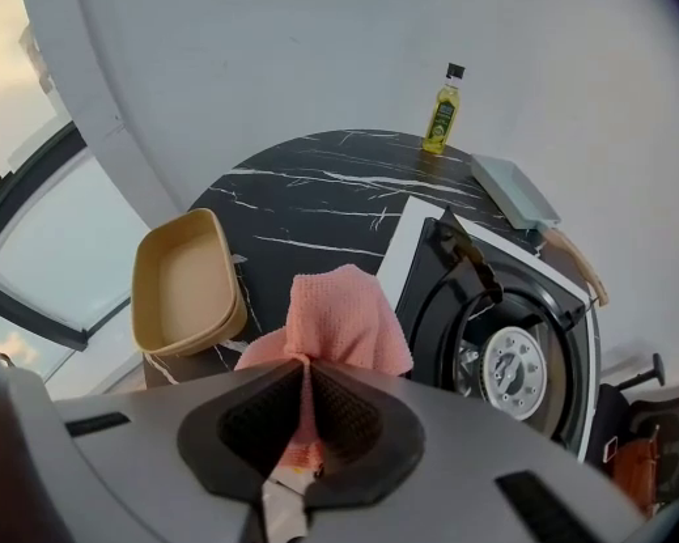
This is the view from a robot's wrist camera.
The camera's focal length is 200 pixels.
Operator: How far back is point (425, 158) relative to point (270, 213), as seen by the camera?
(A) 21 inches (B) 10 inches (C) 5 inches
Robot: (C) 5 inches
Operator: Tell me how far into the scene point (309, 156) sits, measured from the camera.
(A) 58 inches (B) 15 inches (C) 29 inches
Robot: (B) 15 inches
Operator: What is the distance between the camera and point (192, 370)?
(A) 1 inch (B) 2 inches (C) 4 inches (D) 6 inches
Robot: (D) 6 inches
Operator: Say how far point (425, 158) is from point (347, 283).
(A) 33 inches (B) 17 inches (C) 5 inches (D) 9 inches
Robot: (B) 17 inches
